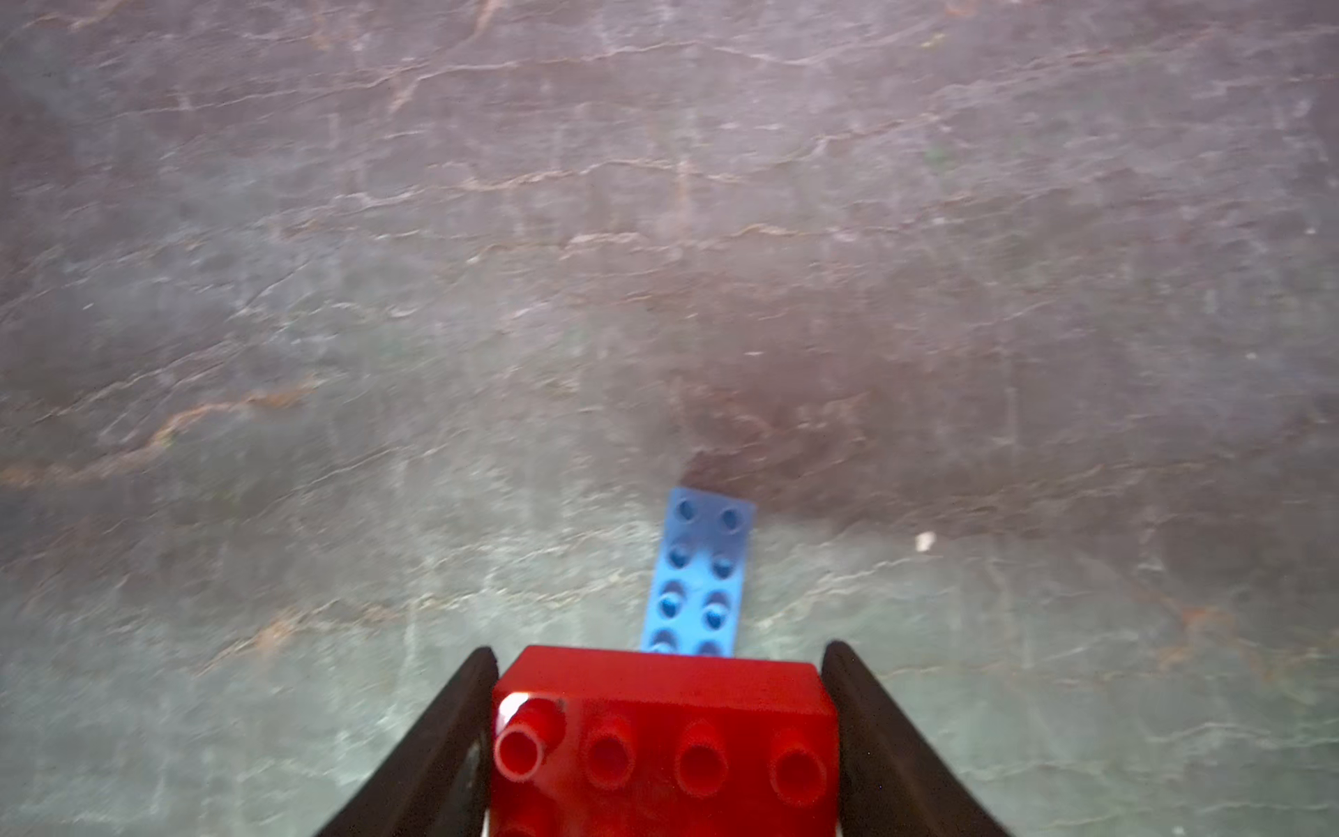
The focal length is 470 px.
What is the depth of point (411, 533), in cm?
20.4
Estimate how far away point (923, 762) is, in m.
0.066
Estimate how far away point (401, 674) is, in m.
0.191
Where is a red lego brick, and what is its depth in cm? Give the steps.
Location: (639, 745)
Edge pixels: (494, 741), (837, 741)
Apparent span = 837 - 494 = 343 px
Physical span ≈ 5.5 cm
Distance from the camera = focal length × physical span / apparent span = 470 × 5.5 / 343 = 7.5 cm
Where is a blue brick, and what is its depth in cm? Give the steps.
Location: (708, 521)
Edge pixels: (656, 567), (743, 583)
Apparent span = √((743 - 656)² + (583 - 567)²) = 88 px
Physical span ≈ 3.2 cm
Distance from the camera = focal length × physical span / apparent span = 470 × 3.2 / 88 = 17.1 cm
